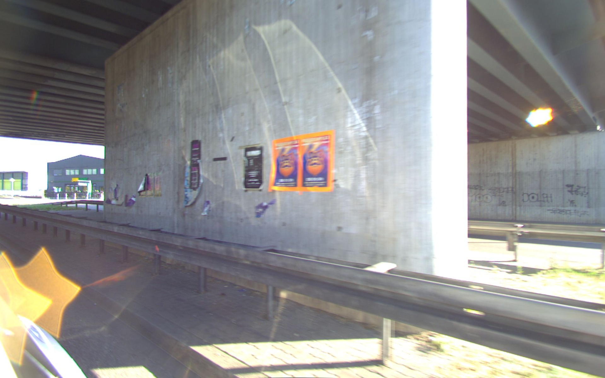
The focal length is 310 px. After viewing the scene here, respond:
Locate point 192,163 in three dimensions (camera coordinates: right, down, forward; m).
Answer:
(-1.80, -0.40, 5.39)

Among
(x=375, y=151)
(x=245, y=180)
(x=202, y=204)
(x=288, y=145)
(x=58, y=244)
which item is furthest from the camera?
(x=58, y=244)

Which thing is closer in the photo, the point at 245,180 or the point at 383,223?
the point at 383,223

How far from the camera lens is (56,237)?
9.64 meters

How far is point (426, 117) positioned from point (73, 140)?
24.8 m

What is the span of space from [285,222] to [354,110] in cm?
155

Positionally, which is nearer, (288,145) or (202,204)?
(288,145)

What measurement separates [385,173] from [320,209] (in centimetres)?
87

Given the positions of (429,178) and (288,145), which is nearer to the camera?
(429,178)

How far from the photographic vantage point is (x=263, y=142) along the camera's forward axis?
13.7 feet

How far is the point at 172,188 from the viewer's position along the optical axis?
18.9 ft

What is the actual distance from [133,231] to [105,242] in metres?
2.84

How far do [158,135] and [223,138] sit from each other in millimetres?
2129

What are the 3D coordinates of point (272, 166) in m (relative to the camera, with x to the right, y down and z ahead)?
(-0.33, -0.27, 4.08)

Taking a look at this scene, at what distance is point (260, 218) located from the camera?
4208 mm

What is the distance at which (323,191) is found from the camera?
354 cm

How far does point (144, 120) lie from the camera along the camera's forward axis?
655cm

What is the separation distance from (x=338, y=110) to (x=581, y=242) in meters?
6.05

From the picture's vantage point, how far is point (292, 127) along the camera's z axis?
386 centimetres

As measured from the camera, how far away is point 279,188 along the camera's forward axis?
3.97 m

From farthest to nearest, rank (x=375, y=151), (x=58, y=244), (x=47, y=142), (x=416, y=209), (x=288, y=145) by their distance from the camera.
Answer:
(x=47, y=142), (x=58, y=244), (x=288, y=145), (x=375, y=151), (x=416, y=209)

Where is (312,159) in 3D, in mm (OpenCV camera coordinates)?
(171, -322, 3680)

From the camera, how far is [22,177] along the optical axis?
7280 centimetres
